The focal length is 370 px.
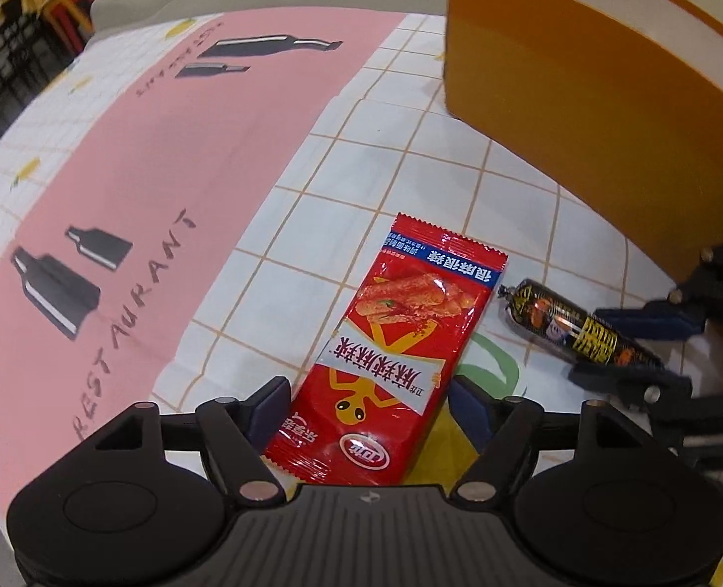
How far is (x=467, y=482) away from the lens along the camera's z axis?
6.3cm

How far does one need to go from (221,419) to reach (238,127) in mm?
237

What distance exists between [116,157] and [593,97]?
36.1cm

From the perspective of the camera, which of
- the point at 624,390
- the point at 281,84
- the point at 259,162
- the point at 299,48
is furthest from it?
the point at 299,48

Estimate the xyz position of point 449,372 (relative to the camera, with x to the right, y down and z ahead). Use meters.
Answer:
(0.037, 0.033, 0.150)

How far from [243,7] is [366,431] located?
0.562 metres

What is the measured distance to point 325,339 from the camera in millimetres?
174

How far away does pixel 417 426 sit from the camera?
14.1 cm

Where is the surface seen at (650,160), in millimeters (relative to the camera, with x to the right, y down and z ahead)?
(140, -65, 131)

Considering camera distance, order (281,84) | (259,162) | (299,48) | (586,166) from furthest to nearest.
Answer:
(299,48) > (281,84) > (259,162) > (586,166)

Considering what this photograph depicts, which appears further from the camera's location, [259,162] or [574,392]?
[259,162]

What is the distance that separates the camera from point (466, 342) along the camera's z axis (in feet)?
0.517

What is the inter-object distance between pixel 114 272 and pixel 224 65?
0.237m

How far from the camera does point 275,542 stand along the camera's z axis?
0.048 meters

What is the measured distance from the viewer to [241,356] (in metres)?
0.175

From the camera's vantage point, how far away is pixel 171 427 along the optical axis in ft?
0.253

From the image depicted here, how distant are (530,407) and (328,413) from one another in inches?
3.32

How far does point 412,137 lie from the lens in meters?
0.223

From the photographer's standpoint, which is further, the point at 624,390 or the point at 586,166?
the point at 586,166

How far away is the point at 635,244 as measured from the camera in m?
0.174

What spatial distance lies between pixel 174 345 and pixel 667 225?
27.4 centimetres

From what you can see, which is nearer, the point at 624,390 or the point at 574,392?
the point at 624,390

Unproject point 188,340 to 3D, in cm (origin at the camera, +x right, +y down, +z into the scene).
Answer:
(-9.3, 2.5, 18.2)
